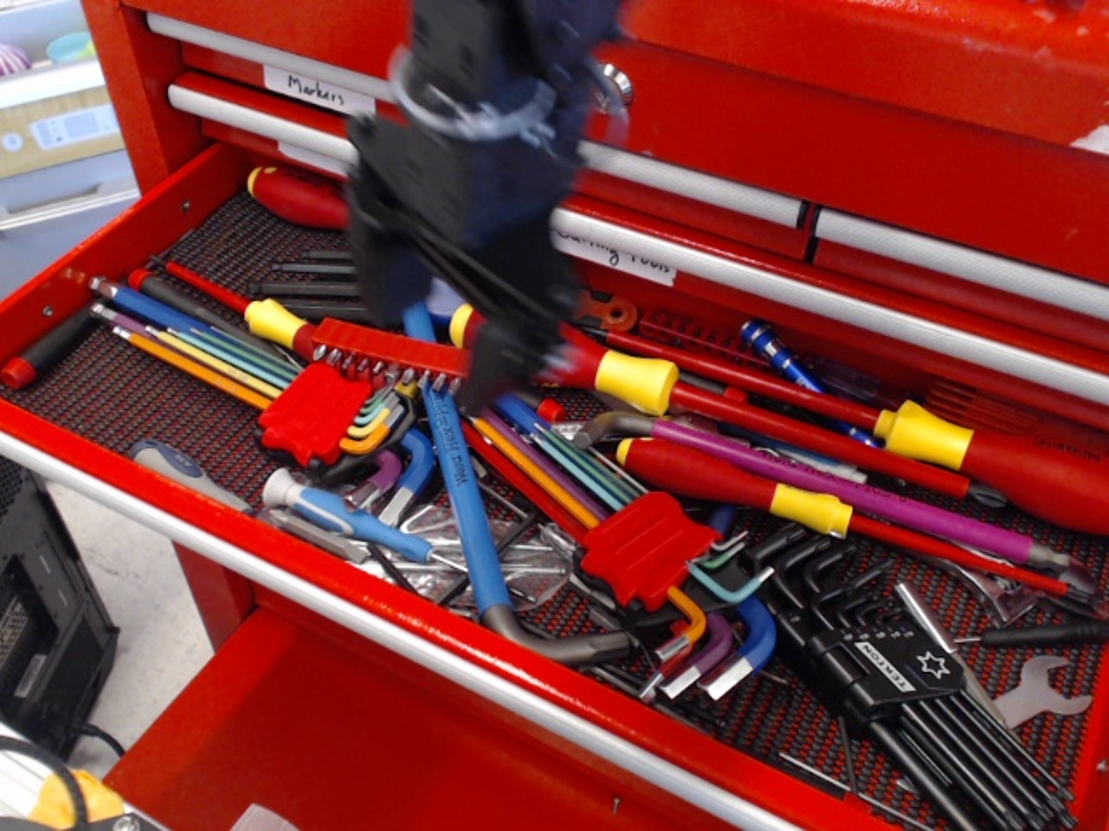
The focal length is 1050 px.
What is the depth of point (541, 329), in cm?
29.9
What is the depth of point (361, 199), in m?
0.322
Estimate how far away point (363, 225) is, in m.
0.321
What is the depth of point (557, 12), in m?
0.238
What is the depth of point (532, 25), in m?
0.233
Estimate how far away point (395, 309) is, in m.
0.362
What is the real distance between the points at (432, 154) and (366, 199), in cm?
5.2
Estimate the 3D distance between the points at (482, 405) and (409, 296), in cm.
6.2
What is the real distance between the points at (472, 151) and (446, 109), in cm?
1.2
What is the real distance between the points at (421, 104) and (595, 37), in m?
0.046
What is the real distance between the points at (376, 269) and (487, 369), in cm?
6.0
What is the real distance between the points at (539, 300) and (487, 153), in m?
0.042
